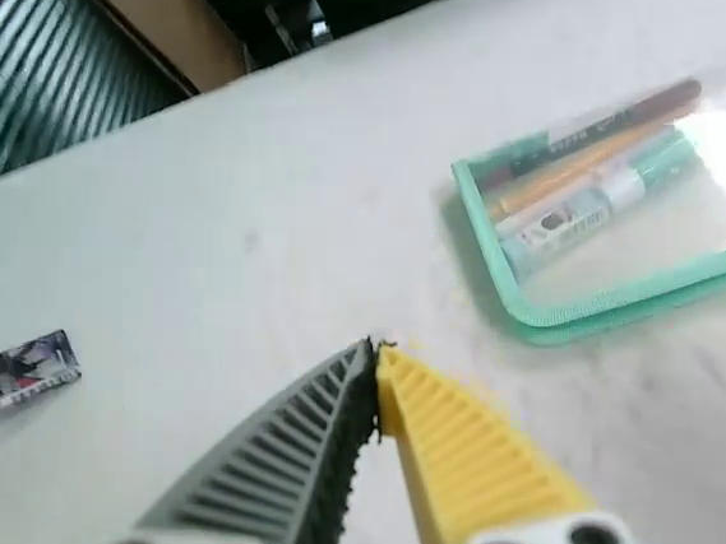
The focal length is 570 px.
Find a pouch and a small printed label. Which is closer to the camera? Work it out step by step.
Pouch: at (613, 305), depth ≈ 27.9 cm
Small printed label: at (32, 363), depth ≈ 35.2 cm
Depths: 27.9 < 35.2
Answer: pouch
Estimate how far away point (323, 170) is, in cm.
41.4
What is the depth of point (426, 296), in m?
0.318
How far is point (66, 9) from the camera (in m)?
0.885
